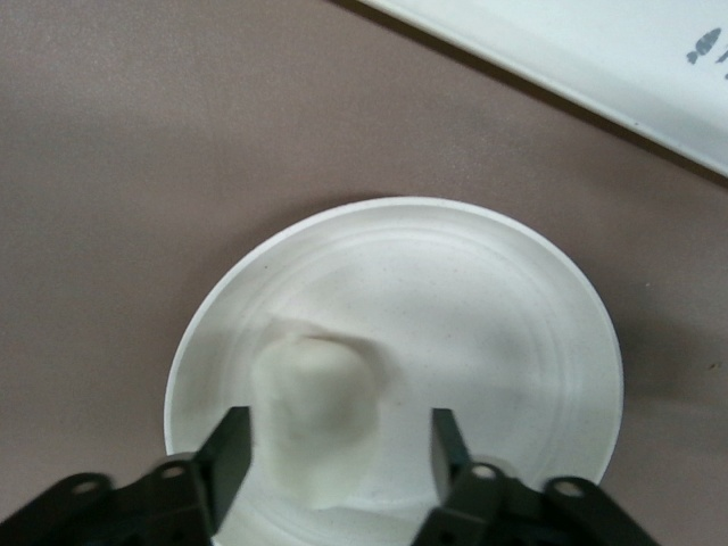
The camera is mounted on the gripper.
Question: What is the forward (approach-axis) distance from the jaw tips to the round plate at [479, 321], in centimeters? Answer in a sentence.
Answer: In the gripper's forward direction, the gap from the tips to the round plate at [479, 321] measures 3.7cm.

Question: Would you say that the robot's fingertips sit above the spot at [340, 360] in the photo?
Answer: No.

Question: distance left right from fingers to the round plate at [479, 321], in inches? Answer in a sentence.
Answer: In the left-right direction, the round plate at [479, 321] is displaced from the claw by 2.4in to the right.

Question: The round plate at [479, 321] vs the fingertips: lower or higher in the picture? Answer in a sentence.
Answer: In the picture, the round plate at [479, 321] appears higher than the fingertips.

